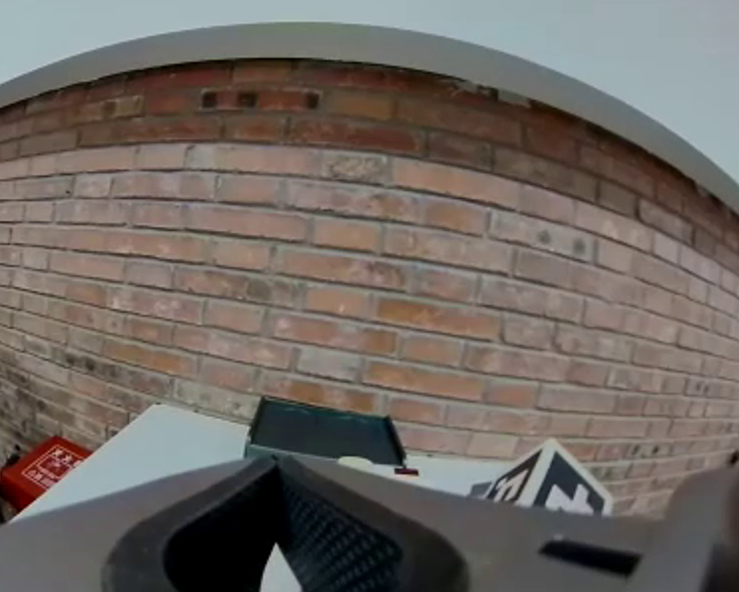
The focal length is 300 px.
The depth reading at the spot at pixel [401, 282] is 21.2 inches.
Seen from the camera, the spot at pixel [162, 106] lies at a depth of 17.6 inches.
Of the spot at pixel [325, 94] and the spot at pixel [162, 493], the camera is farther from the spot at pixel [325, 94].
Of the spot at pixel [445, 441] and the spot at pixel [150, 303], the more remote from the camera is the spot at pixel [445, 441].
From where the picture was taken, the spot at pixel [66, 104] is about 15.9 inches away.
